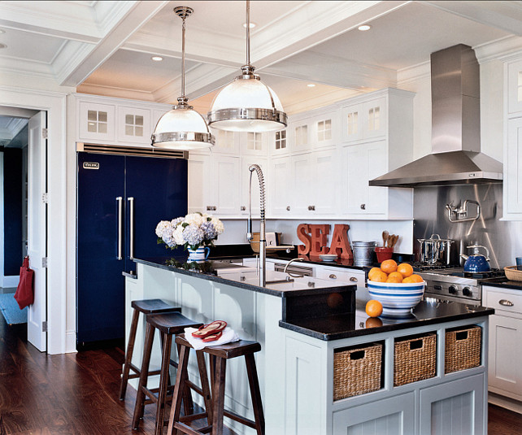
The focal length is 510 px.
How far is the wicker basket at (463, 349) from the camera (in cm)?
260.0
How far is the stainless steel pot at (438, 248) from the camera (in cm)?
456.6
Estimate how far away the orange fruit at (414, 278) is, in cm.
256.8
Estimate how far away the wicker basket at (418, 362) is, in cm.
241.6
